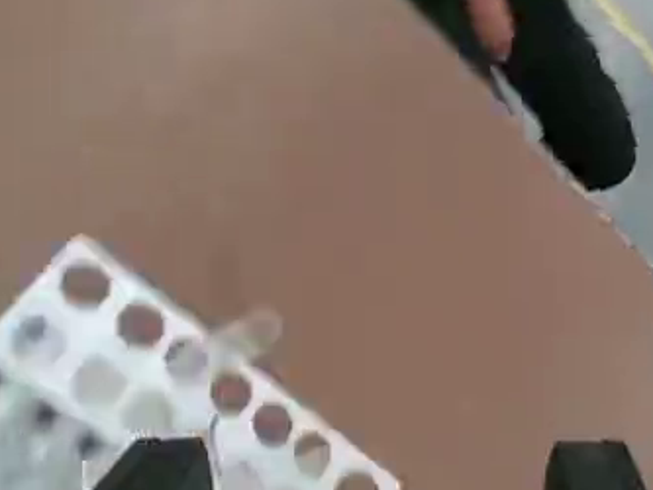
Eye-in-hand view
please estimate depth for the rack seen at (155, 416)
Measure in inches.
About 14.7 inches.
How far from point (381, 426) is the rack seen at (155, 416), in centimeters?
Close to 22.6 centimeters.
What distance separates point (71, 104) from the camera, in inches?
The camera is 20.3 inches from point (71, 104).
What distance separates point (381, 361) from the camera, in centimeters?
Point (381, 361) sits about 57.8 centimeters away.
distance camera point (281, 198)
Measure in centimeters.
Maybe 58.0 centimeters.
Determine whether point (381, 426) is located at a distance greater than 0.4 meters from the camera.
yes
